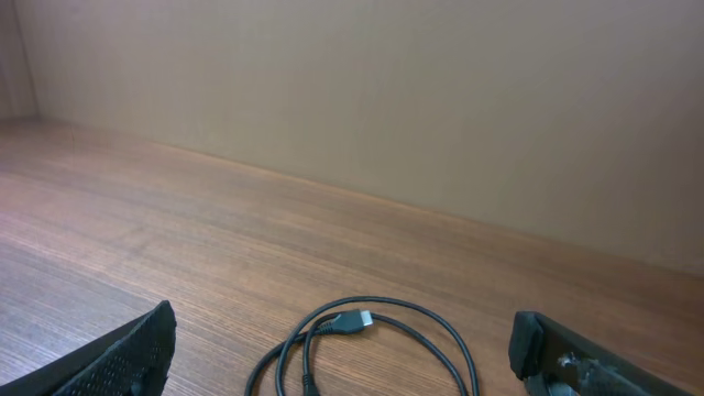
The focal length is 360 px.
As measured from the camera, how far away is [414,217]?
59.7 cm

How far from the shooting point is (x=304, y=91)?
63.6 cm

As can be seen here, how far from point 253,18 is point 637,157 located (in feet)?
2.104

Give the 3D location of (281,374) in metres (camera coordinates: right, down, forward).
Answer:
(-0.056, 0.147, 0.294)

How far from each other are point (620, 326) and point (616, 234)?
0.204 metres

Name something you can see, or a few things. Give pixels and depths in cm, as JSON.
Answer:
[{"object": "beige wall", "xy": [441, 99], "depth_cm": 56.4}]

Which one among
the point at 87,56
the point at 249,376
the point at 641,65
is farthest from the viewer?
the point at 87,56

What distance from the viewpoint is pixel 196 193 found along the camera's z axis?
0.582 m

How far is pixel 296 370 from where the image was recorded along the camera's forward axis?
0.302 metres

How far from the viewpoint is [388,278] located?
43.4 cm

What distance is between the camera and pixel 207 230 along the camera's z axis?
0.481 m

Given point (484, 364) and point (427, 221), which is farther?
point (427, 221)

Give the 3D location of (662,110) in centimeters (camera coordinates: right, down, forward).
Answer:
(42.4, -11.7, 47.6)

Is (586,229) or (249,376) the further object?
(586,229)

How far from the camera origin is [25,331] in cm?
30.4

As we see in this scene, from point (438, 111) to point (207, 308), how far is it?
43.7cm

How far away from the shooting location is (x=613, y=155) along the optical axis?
514mm

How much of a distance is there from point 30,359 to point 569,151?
66.6 centimetres
